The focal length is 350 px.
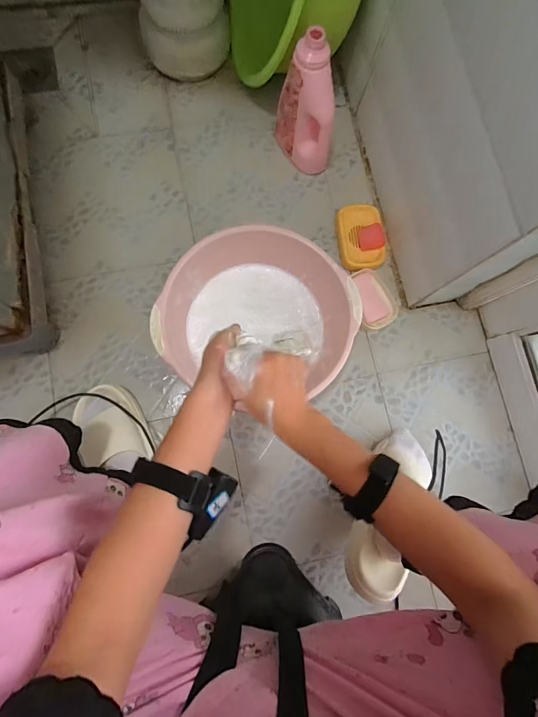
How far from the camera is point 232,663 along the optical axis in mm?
337

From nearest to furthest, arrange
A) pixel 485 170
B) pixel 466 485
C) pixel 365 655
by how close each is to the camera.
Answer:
pixel 365 655
pixel 485 170
pixel 466 485

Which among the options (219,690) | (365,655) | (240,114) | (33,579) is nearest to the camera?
(33,579)

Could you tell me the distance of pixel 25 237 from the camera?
0.590m

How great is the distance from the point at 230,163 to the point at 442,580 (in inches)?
30.03

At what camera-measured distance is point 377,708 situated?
0.294 m

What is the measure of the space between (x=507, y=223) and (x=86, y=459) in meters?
0.656

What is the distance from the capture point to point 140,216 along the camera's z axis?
696 mm

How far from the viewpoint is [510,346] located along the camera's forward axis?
2.098 feet

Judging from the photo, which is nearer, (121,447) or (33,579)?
(33,579)

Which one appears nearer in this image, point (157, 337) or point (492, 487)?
point (157, 337)

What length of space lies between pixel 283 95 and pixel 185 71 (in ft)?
0.843

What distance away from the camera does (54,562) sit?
0.285 metres

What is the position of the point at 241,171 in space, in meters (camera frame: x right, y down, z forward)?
(-0.056, -0.386, 0.722)

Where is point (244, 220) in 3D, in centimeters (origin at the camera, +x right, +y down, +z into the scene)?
(-4.9, -28.2, 71.2)

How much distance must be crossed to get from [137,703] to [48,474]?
0.238 meters

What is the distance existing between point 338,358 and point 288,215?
1.107 ft

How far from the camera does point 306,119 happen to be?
0.633 meters

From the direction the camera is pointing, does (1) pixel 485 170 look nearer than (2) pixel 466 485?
Yes

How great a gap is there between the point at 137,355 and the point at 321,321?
1.137 ft

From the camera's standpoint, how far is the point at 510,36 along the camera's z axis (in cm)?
37.7

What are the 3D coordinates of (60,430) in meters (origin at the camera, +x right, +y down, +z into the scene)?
(-0.259, 0.090, 0.434)

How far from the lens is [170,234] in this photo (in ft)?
2.270
